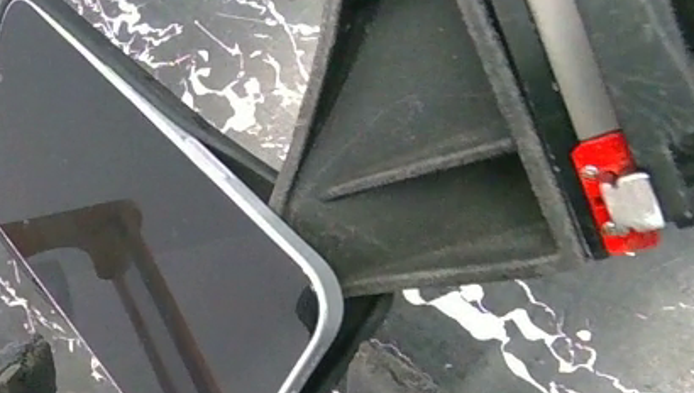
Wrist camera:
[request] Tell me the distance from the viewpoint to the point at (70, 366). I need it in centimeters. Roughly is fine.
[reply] 34
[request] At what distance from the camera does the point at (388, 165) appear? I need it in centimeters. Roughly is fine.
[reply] 15
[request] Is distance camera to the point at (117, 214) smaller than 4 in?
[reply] no
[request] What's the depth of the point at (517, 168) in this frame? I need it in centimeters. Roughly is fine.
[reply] 14
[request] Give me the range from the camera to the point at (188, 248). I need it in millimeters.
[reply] 180
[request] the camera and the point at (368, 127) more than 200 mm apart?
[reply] no
